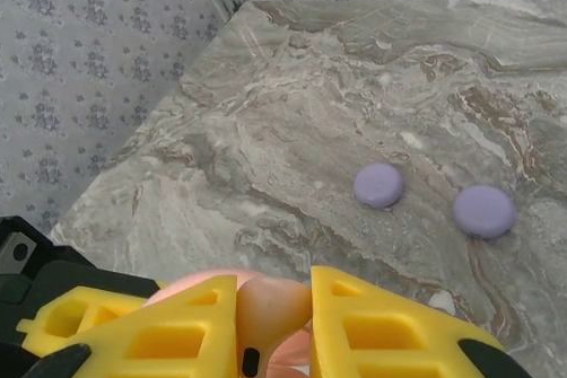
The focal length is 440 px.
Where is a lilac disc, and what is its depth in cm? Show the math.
Position in the image: (483, 209)
Endpoints: (484, 185), (484, 237)
Size in pixels = 237 - 185 = 52 px
True size ~ 4.7 cm
Depth = focal length * true size / size in pixels = 440 * 4.7 / 52 = 39.8 cm
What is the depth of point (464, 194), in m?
0.400
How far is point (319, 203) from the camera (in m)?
0.481
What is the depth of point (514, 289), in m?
0.349
